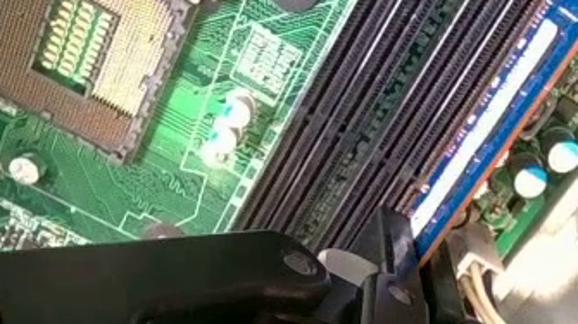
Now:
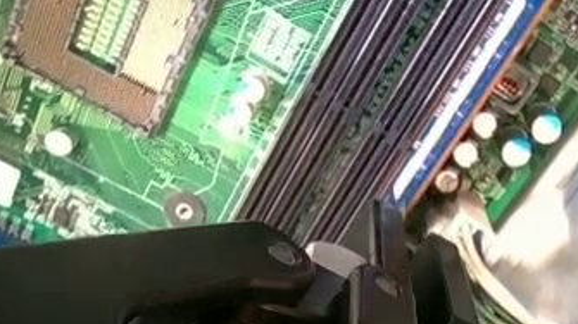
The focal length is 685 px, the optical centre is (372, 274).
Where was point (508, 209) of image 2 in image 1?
[519, 241]
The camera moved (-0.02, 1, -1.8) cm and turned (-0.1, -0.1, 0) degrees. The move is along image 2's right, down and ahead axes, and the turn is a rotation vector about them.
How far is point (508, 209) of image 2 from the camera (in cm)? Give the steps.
Same point in image 1: (519, 241)
Lens distortion: small
Corrected for the turn = (519, 241) rotated by (0.1, 0.1, 0) degrees = (520, 240)
Disparity in y = 240 - 209 = 31 px
Pixels from centre = 240 - 274 = -34 px
Depth = (focal length * move down - pixels from centre * move ahead) / disparity = (685 * 1 - (-34) * (-1.8)) / 31 = (685 - 61.2) / 31 = 623.8 / 31 = 20.1 cm
